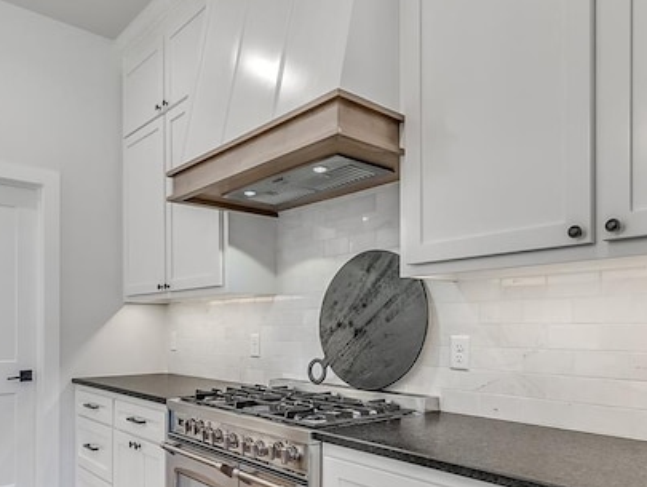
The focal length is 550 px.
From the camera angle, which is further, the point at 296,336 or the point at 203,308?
the point at 203,308

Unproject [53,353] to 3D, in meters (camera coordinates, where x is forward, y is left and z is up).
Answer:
(3.22, 1.65, -0.67)

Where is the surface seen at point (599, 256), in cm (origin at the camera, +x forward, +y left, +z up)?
(145, -69, -4)

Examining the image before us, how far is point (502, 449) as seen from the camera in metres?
1.47

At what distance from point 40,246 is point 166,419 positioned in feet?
5.25

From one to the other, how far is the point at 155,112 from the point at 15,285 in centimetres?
135

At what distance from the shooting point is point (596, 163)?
1462mm

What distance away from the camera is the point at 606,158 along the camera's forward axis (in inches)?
56.8

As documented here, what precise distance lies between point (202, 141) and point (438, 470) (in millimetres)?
1711

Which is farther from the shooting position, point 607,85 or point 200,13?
point 200,13

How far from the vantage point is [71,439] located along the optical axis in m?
3.23

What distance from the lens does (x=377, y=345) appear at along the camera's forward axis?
229 cm

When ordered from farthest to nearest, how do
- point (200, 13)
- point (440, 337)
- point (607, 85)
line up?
1. point (200, 13)
2. point (440, 337)
3. point (607, 85)

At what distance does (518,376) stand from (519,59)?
1002mm

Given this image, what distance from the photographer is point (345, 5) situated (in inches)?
75.3

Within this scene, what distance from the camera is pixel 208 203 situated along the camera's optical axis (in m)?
2.62

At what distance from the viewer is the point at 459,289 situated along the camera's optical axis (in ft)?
6.92

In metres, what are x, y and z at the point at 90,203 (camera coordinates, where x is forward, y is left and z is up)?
(3.52, 1.51, 0.25)

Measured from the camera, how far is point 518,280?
6.42ft

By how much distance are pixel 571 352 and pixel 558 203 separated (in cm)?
55

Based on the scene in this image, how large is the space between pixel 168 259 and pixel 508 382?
1.97 metres

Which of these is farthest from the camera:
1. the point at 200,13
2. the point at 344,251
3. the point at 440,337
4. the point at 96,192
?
the point at 96,192

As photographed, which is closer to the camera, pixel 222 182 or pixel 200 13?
pixel 222 182
